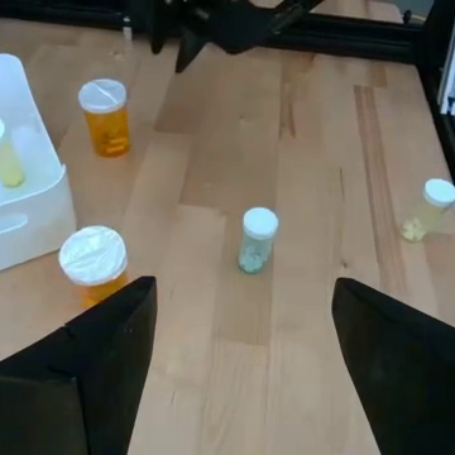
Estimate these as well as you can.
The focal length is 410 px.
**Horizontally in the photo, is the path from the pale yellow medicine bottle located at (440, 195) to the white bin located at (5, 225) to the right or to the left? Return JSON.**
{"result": "left"}

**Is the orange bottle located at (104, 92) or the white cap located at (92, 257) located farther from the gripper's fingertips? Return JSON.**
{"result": "orange bottle"}

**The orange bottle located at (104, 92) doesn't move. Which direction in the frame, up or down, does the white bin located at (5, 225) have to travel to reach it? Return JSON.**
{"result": "up"}

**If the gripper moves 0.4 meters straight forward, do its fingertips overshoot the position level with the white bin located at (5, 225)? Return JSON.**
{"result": true}

